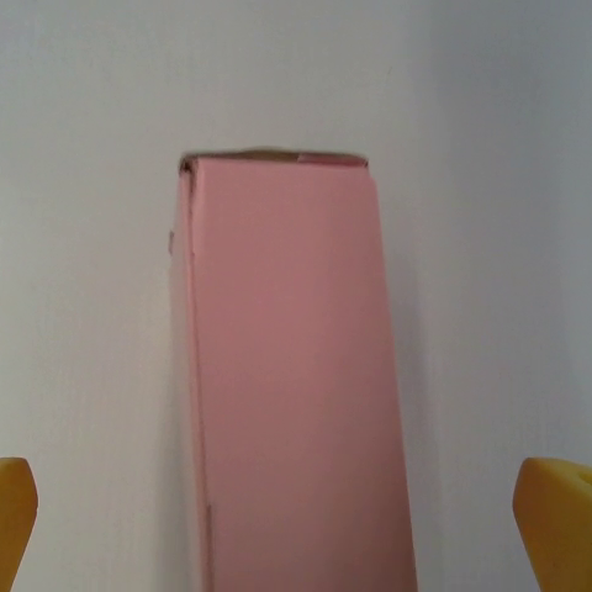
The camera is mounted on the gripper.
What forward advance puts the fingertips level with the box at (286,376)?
1.1 centimetres
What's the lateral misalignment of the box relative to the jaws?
0.1 centimetres right
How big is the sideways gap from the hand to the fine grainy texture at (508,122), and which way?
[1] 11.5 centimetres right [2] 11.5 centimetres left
1
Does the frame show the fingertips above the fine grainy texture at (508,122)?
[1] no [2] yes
1
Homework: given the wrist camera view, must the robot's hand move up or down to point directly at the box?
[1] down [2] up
2
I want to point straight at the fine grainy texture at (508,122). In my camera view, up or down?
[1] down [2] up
2
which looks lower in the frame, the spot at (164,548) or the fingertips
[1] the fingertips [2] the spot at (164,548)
2
